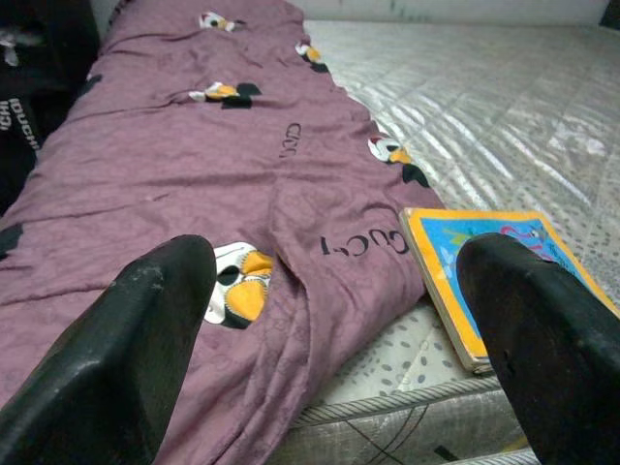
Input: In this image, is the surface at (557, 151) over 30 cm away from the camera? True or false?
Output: True
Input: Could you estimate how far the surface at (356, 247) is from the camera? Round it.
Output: 36 cm
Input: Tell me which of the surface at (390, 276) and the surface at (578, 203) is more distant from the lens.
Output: The surface at (578, 203)
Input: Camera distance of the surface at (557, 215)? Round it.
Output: 50 cm
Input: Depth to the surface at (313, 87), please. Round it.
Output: 76 cm
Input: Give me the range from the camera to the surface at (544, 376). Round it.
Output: 7 cm
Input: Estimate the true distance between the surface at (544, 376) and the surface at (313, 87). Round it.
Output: 75 cm
